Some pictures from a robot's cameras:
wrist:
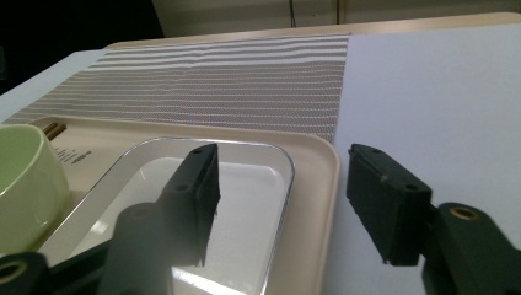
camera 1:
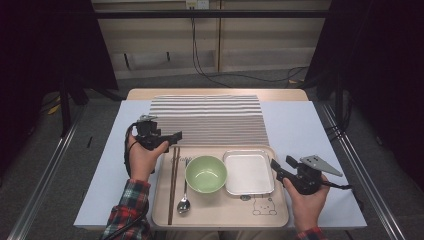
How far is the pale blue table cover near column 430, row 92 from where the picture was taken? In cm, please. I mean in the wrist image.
Roughly 24.9 cm.
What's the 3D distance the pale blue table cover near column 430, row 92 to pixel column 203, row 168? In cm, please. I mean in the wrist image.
Roughly 24.7 cm.
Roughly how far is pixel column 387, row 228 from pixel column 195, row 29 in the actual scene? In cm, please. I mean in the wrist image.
Roughly 175.1 cm.
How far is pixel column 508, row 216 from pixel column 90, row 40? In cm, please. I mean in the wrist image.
Roughly 111.4 cm.
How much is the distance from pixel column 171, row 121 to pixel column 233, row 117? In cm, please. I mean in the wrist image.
Roughly 7.1 cm.
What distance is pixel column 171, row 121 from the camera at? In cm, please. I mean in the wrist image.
Roughly 29.5 cm.
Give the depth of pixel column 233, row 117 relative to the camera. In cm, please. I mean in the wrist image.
Roughly 27.9 cm.
